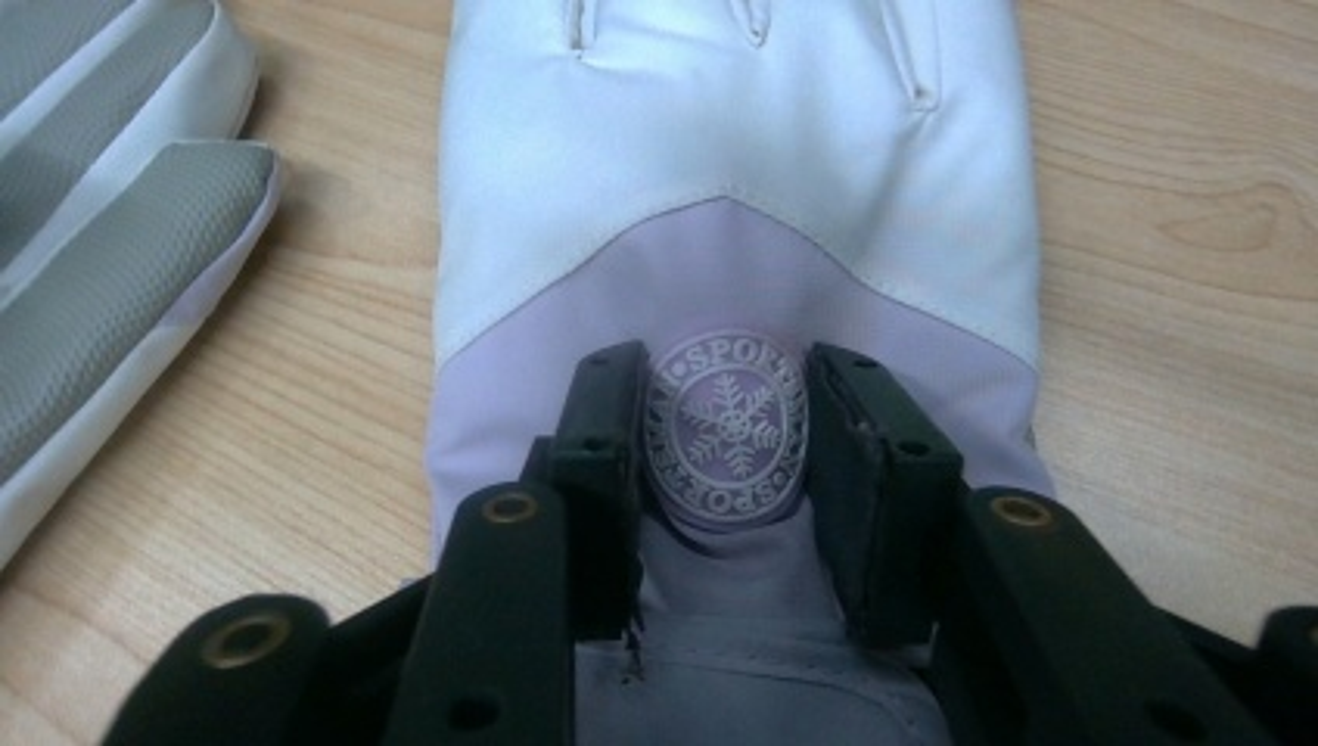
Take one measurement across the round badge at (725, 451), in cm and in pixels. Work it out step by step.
Actual span ≈ 2.7 cm
Edges: (725, 334), (725, 529)
Span in pixels = 529 - 334 = 195 px
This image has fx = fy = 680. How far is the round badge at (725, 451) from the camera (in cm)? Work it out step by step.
Distance = focal length · actual span / span in pixels = 680 · 2.7 / 195 = 9.4 cm
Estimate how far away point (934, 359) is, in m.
0.096
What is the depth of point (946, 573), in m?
0.071
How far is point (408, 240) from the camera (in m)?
0.148
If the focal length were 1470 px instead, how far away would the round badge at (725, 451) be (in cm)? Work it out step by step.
Distance = focal length · actual span / span in pixels = 1470 · 2.7 / 195 = 20.4 cm
